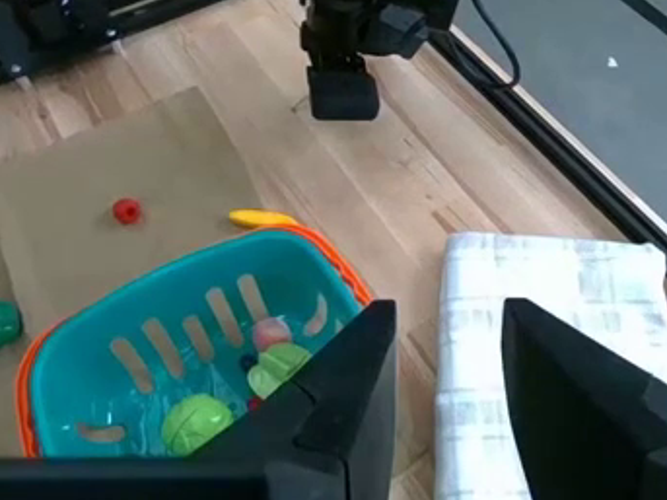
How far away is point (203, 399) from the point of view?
49.0cm

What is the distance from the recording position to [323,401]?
0.230ft

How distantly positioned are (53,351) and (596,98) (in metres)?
1.865

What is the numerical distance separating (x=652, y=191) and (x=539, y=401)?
6.095 ft

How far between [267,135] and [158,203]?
133mm

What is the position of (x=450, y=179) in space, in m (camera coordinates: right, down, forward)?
(0.120, -0.071, 0.632)

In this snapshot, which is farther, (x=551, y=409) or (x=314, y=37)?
(x=314, y=37)

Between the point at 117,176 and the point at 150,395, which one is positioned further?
the point at 117,176

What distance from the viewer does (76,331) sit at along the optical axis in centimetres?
46.5

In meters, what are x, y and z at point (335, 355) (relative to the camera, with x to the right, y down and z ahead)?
(0.001, 0.014, 0.083)

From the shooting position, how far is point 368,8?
0.586 meters

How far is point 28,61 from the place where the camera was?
0.725 metres

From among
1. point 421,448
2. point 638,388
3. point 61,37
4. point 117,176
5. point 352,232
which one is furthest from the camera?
point 61,37

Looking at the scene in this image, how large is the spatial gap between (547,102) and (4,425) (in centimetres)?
177.5

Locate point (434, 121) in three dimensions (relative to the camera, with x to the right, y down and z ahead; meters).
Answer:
(0.111, -0.140, 0.675)

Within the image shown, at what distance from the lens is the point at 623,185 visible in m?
0.597

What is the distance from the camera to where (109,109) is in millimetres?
710

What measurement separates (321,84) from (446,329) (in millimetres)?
255

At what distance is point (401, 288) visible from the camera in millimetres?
571

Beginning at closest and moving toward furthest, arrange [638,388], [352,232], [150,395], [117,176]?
1. [638,388]
2. [150,395]
3. [352,232]
4. [117,176]

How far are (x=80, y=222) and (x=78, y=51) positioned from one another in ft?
0.779

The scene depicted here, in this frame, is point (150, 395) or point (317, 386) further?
point (150, 395)

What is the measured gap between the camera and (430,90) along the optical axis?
701 mm
